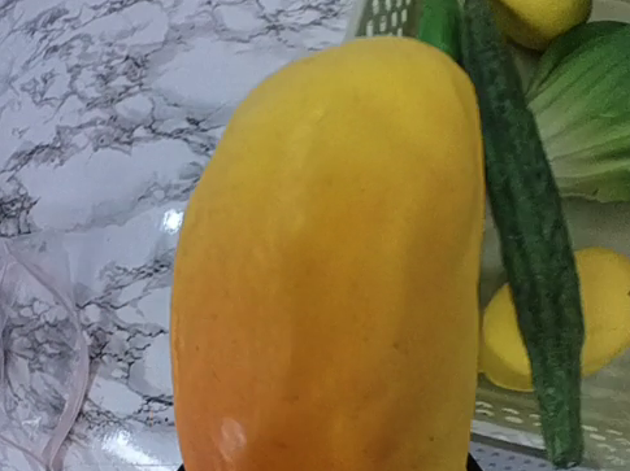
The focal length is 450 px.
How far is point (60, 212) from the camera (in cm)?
35.2
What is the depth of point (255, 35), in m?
0.31
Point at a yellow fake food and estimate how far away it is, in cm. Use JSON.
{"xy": [326, 334], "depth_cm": 5.8}
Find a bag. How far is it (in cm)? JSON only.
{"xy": [9, 340], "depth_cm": 35.5}
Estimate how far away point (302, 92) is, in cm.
6.4
